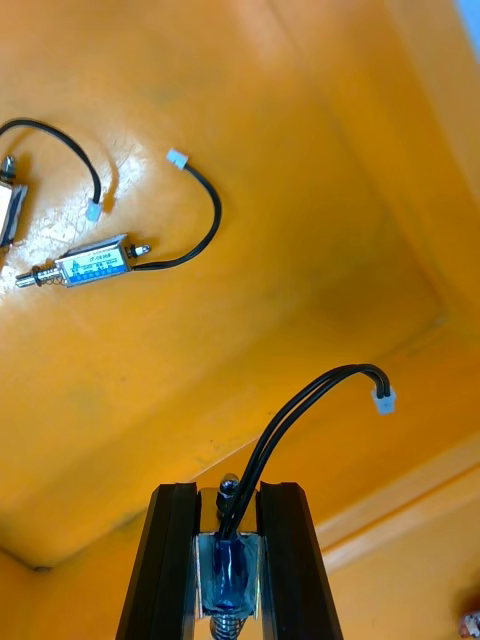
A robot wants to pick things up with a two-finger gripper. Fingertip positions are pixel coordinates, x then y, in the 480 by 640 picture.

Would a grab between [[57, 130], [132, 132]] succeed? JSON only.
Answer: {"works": false, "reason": "blocked"}

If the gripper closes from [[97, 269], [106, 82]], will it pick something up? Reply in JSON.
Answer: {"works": false, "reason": "blocked"}

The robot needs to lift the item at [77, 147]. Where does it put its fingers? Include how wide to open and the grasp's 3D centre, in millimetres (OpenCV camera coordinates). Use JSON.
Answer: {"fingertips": [[62, 180], [133, 184]], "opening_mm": 30, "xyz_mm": [-56, -54, 165]}

